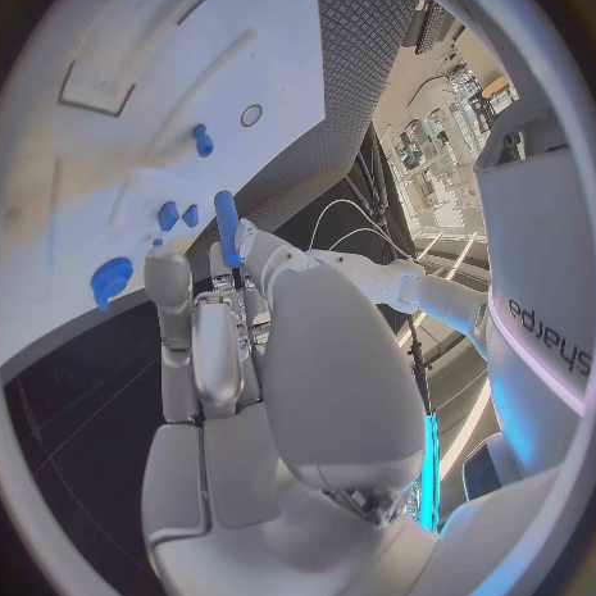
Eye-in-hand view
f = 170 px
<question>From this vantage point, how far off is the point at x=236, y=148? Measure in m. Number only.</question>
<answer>0.150</answer>
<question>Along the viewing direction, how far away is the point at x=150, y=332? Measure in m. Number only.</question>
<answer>0.644</answer>
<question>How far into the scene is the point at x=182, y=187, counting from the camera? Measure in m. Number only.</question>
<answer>0.144</answer>
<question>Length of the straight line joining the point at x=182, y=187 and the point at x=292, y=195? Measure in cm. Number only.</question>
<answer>32.4</answer>
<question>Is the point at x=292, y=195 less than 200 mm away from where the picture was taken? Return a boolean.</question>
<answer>false</answer>
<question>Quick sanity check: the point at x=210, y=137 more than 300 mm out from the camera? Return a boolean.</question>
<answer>false</answer>
